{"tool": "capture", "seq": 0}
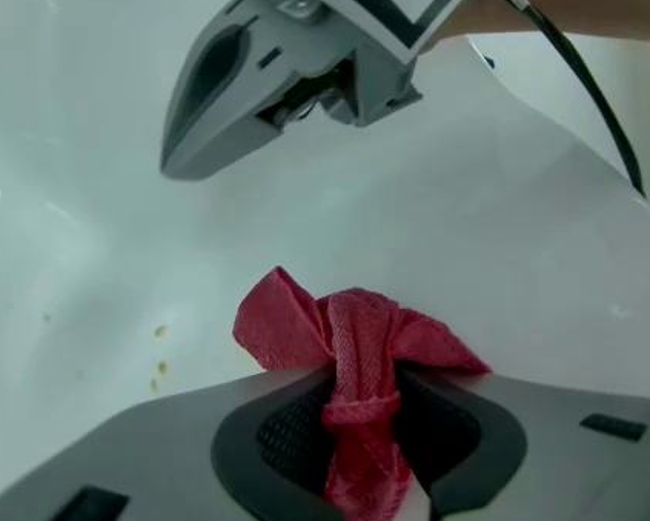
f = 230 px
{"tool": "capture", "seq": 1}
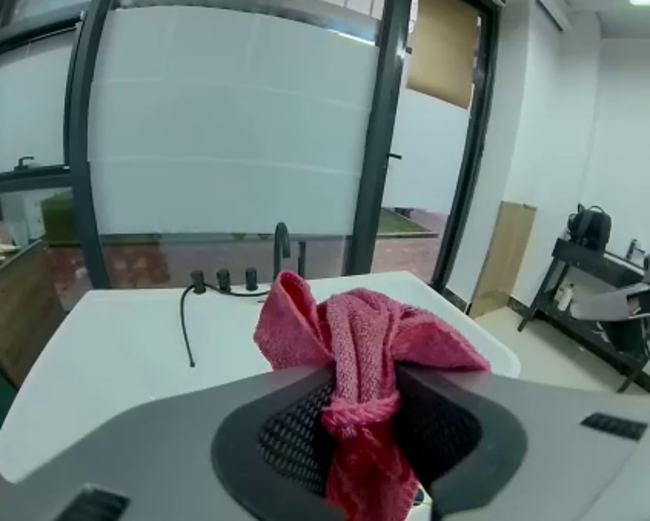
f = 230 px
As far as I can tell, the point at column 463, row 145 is 1374 millimetres from the camera.
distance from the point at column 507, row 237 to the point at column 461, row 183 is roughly 555 millimetres
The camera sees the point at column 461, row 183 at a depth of 1502 millimetres.
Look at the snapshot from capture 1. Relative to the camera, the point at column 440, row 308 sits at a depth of 906 millimetres.
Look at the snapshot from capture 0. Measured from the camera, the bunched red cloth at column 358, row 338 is 93 millimetres away.
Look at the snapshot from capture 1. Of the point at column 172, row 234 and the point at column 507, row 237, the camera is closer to the point at column 172, row 234.
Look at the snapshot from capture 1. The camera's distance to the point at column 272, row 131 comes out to 1071 millimetres.
